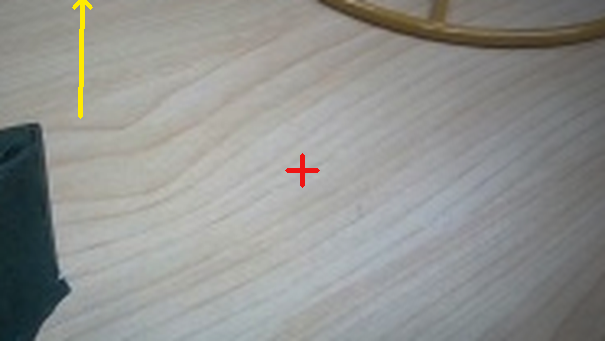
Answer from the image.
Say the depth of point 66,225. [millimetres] 164 mm.
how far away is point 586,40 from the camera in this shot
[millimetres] 225 mm.
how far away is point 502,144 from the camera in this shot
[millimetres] 188 mm.
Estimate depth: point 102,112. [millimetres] 192 mm.
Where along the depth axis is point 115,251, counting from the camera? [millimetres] 160 mm.
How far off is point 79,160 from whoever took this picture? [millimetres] 180 mm.
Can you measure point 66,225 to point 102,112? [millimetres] 40 mm.
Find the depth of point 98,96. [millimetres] 197 mm.
